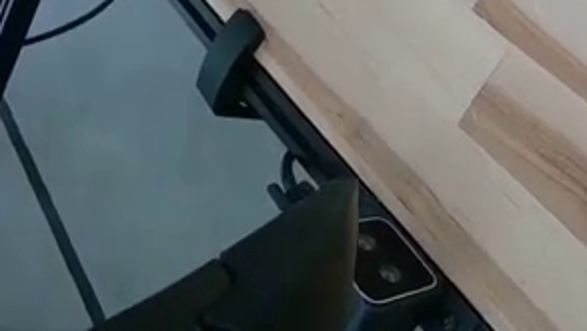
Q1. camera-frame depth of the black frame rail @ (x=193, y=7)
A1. ~0.427 meters

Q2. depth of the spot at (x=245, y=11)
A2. ~0.383 meters

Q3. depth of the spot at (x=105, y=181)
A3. ~2.405 meters

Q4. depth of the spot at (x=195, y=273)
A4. ~0.076 meters

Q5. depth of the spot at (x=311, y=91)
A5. ~0.347 meters

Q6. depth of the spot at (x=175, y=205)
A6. ~2.084 meters

